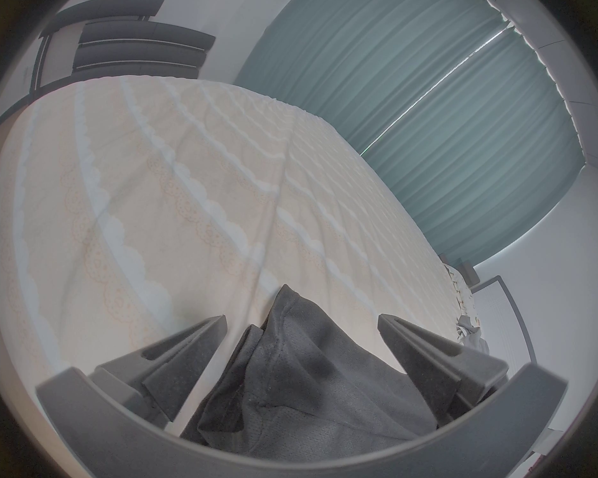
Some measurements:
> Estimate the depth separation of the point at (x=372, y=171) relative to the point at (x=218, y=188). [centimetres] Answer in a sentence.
The point at (x=372, y=171) sits deeper in the scene than the point at (x=218, y=188), by 85.2 centimeters.
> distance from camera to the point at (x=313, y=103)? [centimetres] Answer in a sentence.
The distance between the lens and the point at (x=313, y=103) is 126.1 centimeters.
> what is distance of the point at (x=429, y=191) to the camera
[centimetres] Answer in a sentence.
The range from the camera to the point at (x=429, y=191) is 120.4 centimeters.
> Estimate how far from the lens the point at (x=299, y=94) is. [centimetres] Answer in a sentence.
The range from the camera to the point at (x=299, y=94) is 126.3 centimeters.
